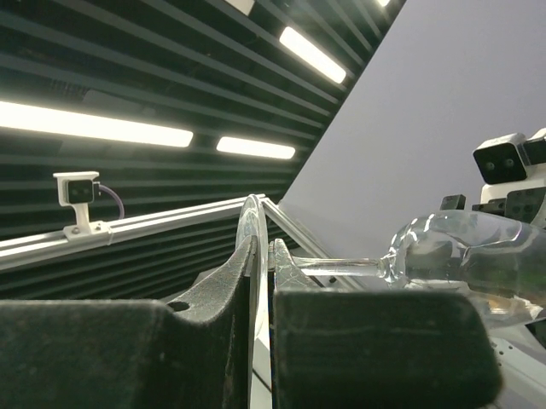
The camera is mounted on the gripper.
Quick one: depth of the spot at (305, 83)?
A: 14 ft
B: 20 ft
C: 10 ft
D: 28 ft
C: 10 ft
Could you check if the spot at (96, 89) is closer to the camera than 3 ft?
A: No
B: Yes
A: No
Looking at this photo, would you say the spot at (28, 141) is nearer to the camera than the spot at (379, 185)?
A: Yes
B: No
B: No
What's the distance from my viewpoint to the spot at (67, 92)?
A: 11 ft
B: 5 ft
B: 5 ft
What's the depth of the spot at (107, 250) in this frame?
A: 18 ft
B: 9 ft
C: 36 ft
B: 9 ft
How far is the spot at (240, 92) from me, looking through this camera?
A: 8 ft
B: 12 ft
A: 8 ft
